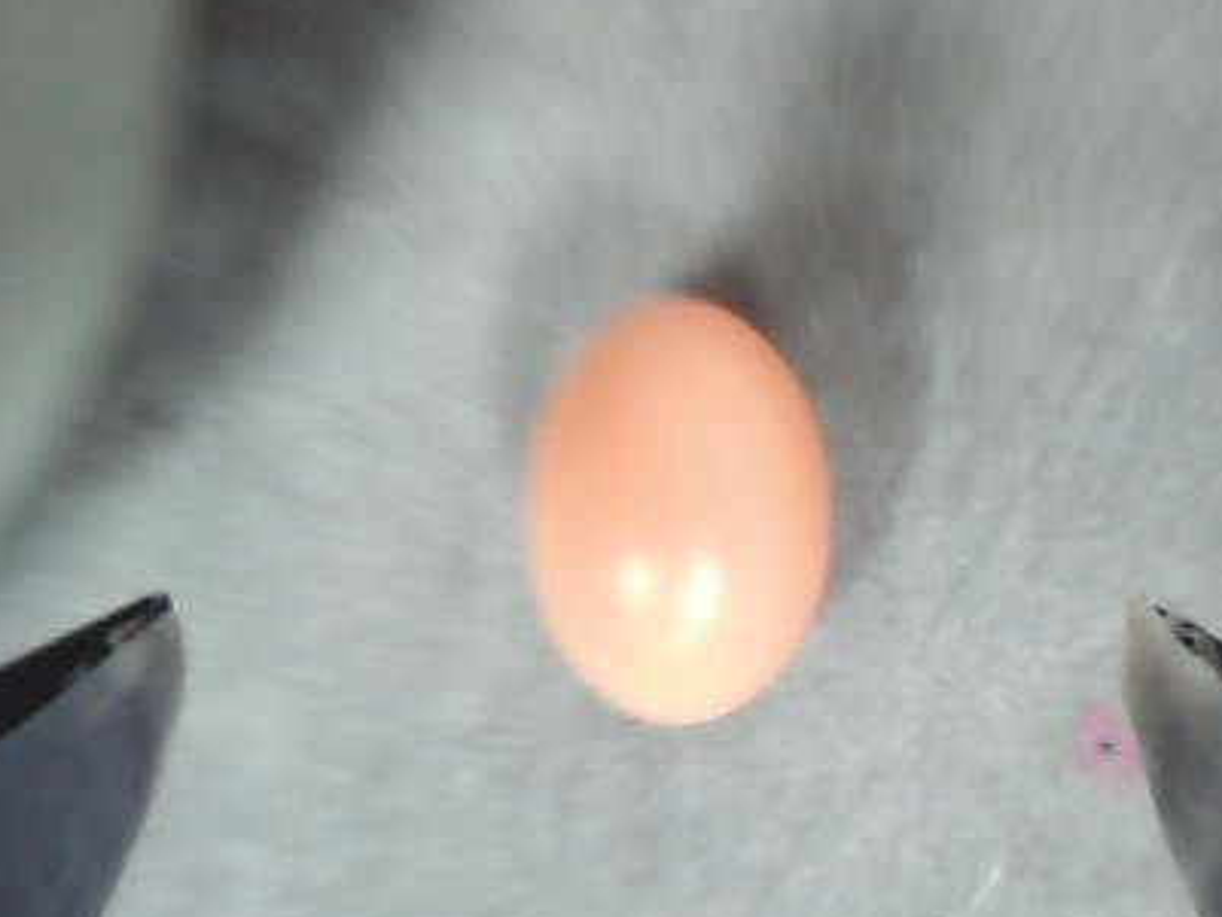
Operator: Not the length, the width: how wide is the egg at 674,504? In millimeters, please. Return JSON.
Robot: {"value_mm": 42}
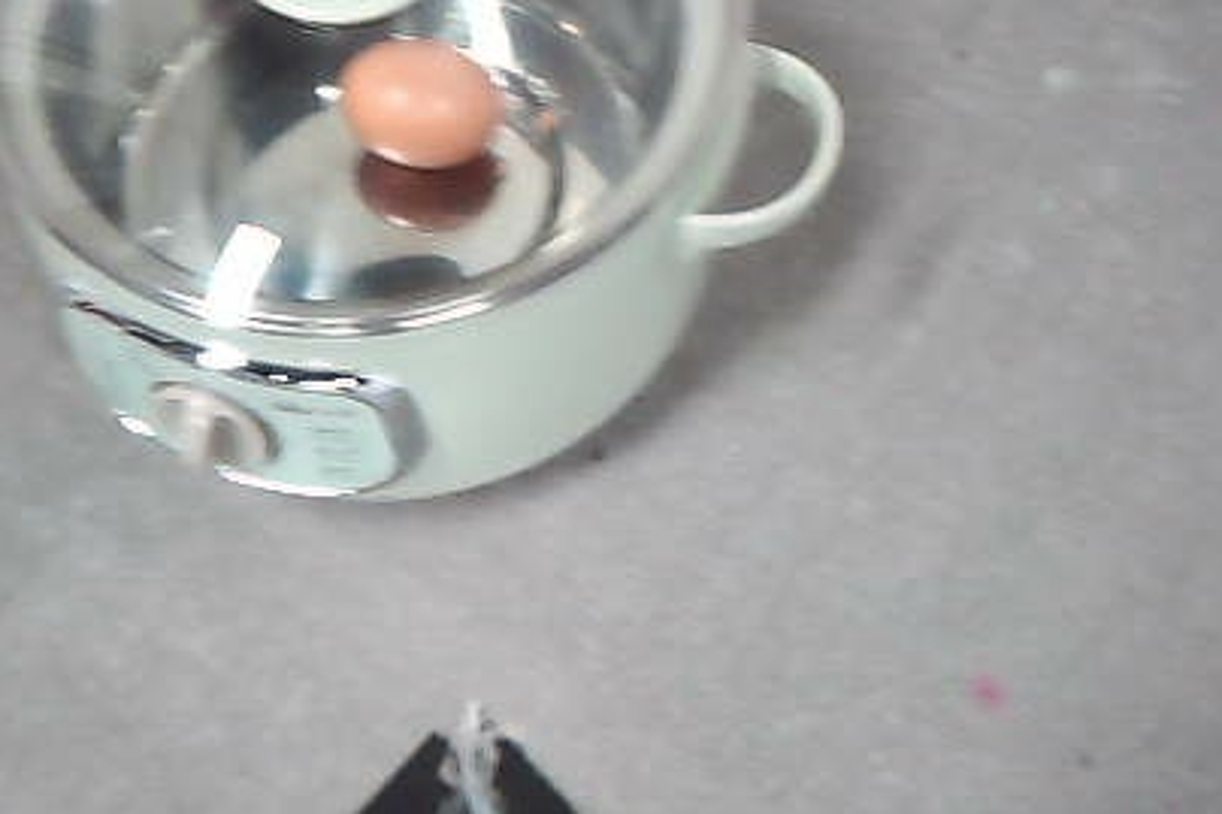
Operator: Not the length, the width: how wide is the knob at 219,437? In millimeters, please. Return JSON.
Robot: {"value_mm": 37}
